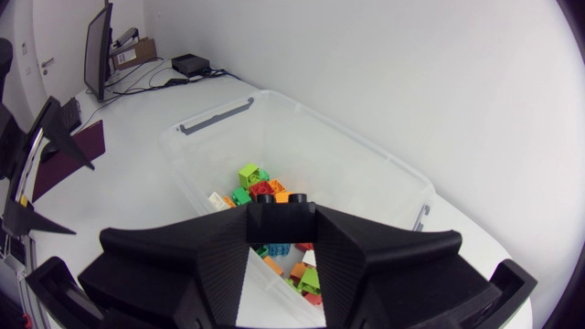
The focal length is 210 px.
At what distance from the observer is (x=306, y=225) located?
9.2cm

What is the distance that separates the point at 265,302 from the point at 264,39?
0.700m

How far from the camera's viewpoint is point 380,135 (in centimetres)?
48.6

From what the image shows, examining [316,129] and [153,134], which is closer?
[316,129]

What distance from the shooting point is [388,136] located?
1.540 feet

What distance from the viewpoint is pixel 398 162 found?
0.209 metres

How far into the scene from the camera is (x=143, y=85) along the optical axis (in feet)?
2.509

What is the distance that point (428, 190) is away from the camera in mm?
181

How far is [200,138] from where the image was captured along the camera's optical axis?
0.265 meters

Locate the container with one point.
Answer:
(366, 174)

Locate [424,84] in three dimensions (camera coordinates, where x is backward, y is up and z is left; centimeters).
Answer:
(-34.7, 14.6, -29.4)

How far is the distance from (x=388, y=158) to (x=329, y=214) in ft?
0.556

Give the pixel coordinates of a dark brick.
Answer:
[281,210]

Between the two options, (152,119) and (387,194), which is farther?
(152,119)

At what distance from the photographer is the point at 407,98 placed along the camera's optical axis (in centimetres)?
39.1

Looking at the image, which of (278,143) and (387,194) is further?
(278,143)

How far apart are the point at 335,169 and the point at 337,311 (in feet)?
0.731

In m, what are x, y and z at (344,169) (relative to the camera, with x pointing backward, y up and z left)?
(-0.261, -0.020, -0.077)

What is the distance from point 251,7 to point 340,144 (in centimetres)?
61.8
